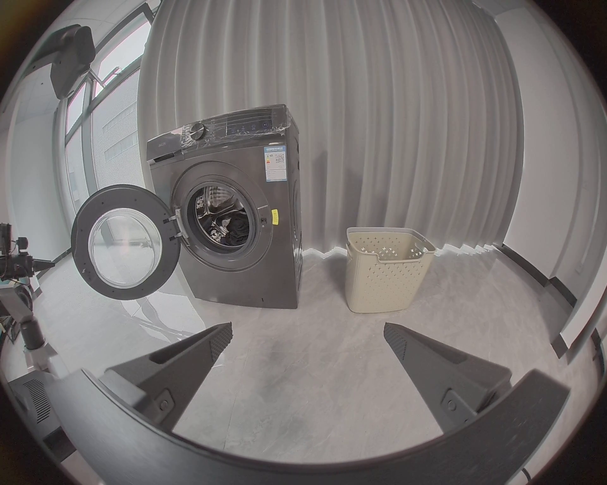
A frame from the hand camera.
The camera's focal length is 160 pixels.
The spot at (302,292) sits 35.4 inches from the camera.
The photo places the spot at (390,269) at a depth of 23.9 inches.
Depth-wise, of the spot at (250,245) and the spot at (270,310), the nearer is the spot at (250,245).
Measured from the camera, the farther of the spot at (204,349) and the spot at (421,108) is the spot at (421,108).
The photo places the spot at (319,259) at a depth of 46.9 inches.
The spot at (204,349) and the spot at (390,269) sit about 26.6 inches from each other.
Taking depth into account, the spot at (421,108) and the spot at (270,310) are 59.8 inches apart.
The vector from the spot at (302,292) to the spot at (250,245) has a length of 17.0 inches.
